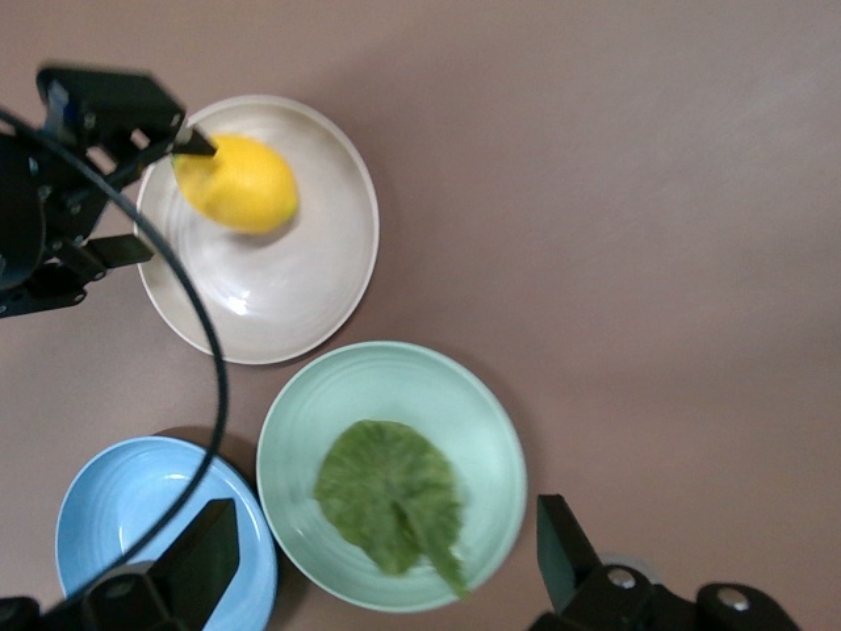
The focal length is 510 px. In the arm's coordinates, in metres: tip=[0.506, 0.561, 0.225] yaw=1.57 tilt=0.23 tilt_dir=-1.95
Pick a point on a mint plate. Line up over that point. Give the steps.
Mint plate: at (394, 380)
Spot straight below the gripper: (465, 392)
Offset right in the picture ≈ -0.052 m
Offset up in the picture ≈ 0.007 m
Picture right, in the arm's axes = (cos(yaw), sin(yaw)) = (cos(1.57), sin(1.57)) = (0.001, 1.000)
Picture up, in the arm's axes = (-sin(yaw), cos(yaw)) = (-1.000, 0.001)
Move = offset right · picture right + offset up · picture up = -0.052 · (0.001, 1.000) + 0.007 · (-1.000, 0.001) = (-0.007, -0.052) m
Target = tip + move = (0.506, 0.561) + (-0.007, -0.052) = (0.499, 0.509) m
Distance to move = √((-0.007)² + (-0.052)²) = 0.052 m
Lined up already (within 0.02 m)? 0.052 ≥ 0.02, so no
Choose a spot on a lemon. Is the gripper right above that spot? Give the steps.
Lemon: at (239, 184)
Spot straight below the gripper: (465, 392)
Offset right in the picture ≈ -0.142 m
Offset up in the picture ≈ 0.142 m
Picture right, in the arm's axes = (cos(yaw), sin(yaw)) = (cos(1.57), sin(1.57)) = (0.001, 1.000)
Picture up, in the arm's axes = (-sin(yaw), cos(yaw)) = (-1.000, 0.001)
Move = offset right · picture right + offset up · picture up = -0.142 · (0.001, 1.000) + 0.142 · (-1.000, 0.001) = (-0.142, -0.142) m
Target = tip + move = (0.506, 0.561) + (-0.142, -0.142) = (0.364, 0.419) m
Distance to move = √((-0.142)² + (-0.142)²) = 0.201 m
Lined up (within 0.02 m)? 0.201 ≥ 0.02, so no
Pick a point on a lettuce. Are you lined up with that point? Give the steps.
Lettuce: at (388, 494)
Spot straight below the gripper: (465, 392)
Offset right in the picture ≈ -0.057 m
Offset up in the picture ≈ -0.076 m
Picture right, in the arm's axes = (cos(yaw), sin(yaw)) = (cos(1.57), sin(1.57)) = (0.001, 1.000)
Picture up, in the arm's axes = (-sin(yaw), cos(yaw)) = (-1.000, 0.001)
Move = offset right · picture right + offset up · picture up = -0.057 · (0.001, 1.000) + (-0.076) · (-1.000, 0.001) = (0.076, -0.057) m
Target = tip + move = (0.506, 0.561) + (0.076, -0.057) = (0.582, 0.504) m
Distance to move = √(0.076² + (-0.057)²) = 0.095 m
Lined up (within 0.02 m)? 0.095 ≥ 0.02, so no
